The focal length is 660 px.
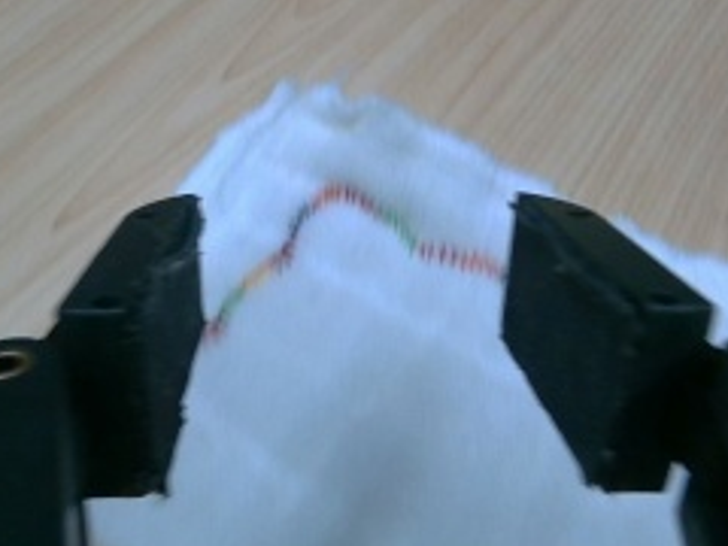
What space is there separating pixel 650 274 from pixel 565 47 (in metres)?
0.17

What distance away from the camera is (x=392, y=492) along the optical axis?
155 millimetres

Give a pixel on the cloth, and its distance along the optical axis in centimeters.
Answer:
(383, 414), 16.5 centimeters

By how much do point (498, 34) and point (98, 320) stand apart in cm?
19.8

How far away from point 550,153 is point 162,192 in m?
0.12

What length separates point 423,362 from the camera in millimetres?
172

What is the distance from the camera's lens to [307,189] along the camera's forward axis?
0.656 feet

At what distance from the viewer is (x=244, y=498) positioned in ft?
0.51

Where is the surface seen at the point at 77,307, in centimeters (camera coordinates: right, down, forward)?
(-3.3, 0.4, 7.4)

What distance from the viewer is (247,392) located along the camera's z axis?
0.17 m

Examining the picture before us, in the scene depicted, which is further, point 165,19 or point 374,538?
point 165,19

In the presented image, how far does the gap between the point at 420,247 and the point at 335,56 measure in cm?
8.3

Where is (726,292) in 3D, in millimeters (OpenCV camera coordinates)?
(94, 5, 178)

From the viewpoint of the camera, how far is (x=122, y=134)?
0.21 metres

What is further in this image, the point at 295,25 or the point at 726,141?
the point at 295,25

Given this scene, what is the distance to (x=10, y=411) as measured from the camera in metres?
0.06

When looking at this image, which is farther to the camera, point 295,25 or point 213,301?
point 295,25

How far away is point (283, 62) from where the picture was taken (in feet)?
0.75
